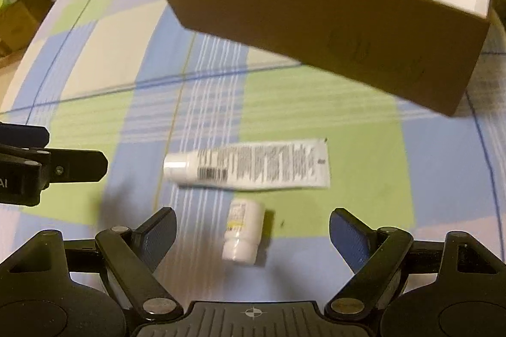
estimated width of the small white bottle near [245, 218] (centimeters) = 2.6
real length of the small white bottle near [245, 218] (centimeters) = 4.7
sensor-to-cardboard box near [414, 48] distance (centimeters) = 21.1
